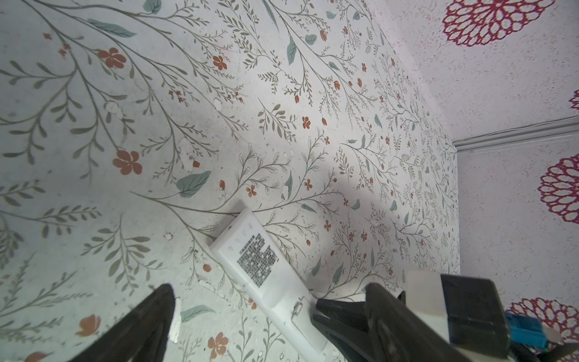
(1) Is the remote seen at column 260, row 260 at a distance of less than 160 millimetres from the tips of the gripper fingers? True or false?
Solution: True.
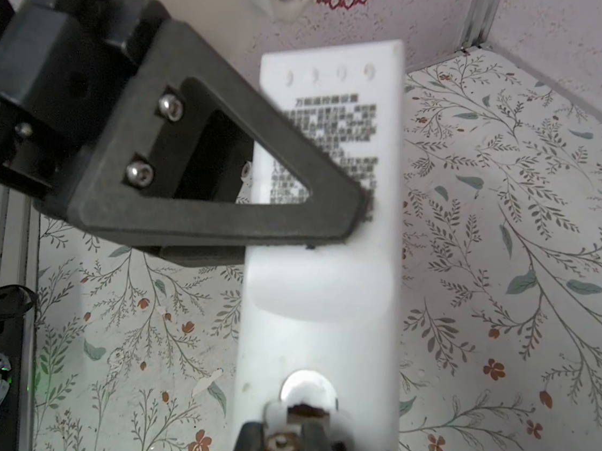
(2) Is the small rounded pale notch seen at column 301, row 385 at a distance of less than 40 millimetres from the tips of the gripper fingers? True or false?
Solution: True.
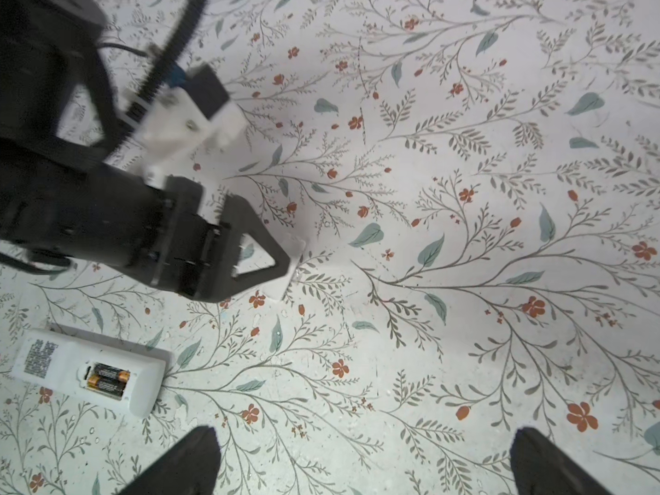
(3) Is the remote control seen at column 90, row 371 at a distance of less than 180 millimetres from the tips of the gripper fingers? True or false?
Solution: False.
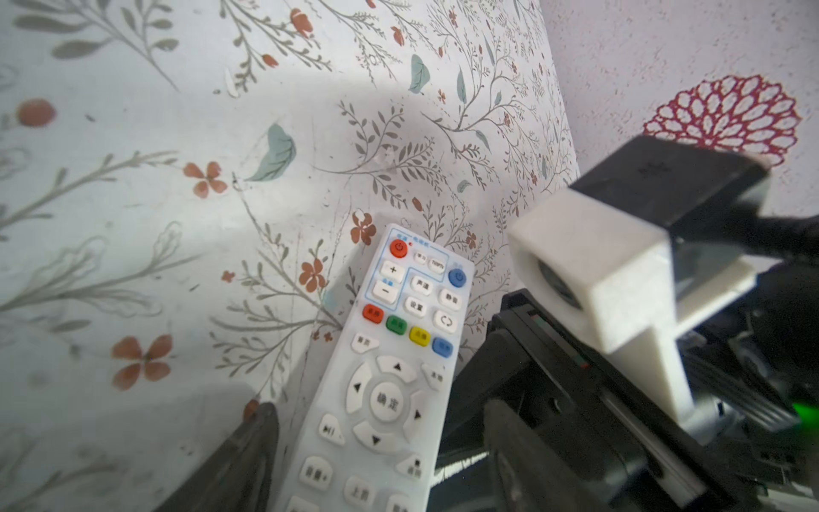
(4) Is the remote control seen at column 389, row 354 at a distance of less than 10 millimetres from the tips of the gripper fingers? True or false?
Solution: False.
